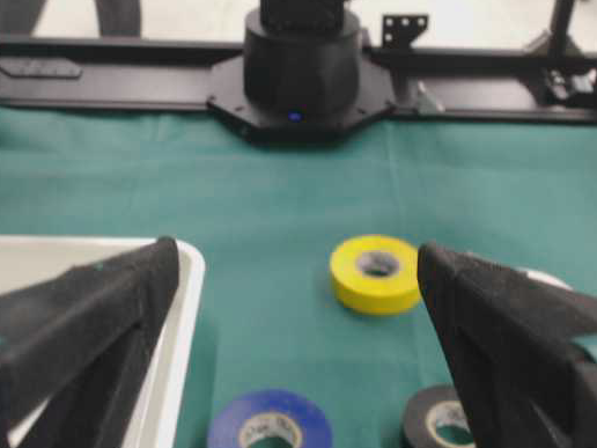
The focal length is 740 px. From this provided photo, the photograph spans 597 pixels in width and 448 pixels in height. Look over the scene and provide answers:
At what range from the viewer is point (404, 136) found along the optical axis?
2.579ft

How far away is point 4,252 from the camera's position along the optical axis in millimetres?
551

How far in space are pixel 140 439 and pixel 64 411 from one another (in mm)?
345

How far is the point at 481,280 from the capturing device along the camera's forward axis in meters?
0.13

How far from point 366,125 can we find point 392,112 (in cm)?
4.3

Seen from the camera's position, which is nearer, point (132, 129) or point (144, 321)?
point (144, 321)

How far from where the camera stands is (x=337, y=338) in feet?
1.76

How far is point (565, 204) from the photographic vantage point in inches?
27.10

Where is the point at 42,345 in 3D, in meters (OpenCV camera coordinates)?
(-0.035, 0.017, 0.101)

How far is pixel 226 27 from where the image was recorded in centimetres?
268.2

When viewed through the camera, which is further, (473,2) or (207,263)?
(473,2)

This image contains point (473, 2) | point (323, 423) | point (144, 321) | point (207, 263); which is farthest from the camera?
point (473, 2)

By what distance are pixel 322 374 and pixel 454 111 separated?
1.357 ft

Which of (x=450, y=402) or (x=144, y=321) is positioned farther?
(x=450, y=402)

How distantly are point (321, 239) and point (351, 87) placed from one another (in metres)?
0.22

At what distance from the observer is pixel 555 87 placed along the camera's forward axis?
0.90 m

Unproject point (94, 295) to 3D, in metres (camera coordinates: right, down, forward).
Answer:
(-0.034, 0.012, 0.122)

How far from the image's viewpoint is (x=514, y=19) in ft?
9.11

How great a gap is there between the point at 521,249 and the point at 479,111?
9.35 inches

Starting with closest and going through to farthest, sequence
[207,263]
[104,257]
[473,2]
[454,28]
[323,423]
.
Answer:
[323,423] → [104,257] → [207,263] → [454,28] → [473,2]

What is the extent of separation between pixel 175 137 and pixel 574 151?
1.372 feet

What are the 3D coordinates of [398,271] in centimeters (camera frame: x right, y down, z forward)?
(7.8, 3.7, 57.4)

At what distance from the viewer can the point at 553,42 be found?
957mm
